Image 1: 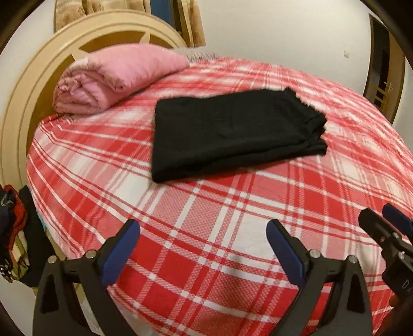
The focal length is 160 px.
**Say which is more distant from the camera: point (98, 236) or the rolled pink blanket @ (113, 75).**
The rolled pink blanket @ (113, 75) is farther.

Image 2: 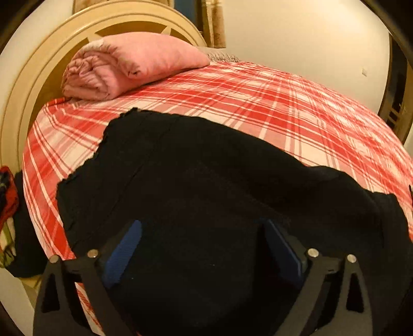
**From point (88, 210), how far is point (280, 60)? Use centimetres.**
Looks like 203 centimetres.

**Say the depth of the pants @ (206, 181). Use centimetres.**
Roughly 12 centimetres.

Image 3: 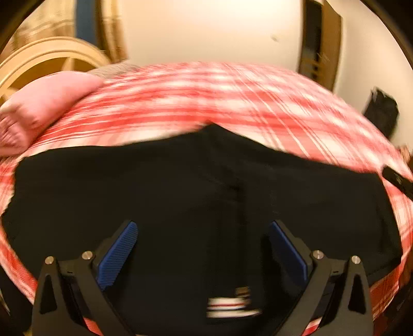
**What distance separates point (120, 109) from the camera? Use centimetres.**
The camera is 34 centimetres from point (120, 109).

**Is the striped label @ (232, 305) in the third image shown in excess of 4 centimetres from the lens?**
yes

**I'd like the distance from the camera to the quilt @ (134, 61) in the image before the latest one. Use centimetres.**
About 29 centimetres from the camera.

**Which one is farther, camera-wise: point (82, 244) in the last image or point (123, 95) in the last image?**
That's point (123, 95) in the last image.

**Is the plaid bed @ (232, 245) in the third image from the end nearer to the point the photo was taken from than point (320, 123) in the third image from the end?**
yes

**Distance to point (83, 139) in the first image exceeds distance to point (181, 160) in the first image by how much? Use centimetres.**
Around 13 centimetres, I think.

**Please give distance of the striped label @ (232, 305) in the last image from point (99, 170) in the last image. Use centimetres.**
Straight line: 19 centimetres.

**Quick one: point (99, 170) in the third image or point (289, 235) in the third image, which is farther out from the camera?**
Probably point (99, 170) in the third image.

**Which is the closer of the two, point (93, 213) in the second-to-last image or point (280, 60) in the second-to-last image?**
point (93, 213) in the second-to-last image

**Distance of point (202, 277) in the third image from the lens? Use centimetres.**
Depth: 9 centimetres.

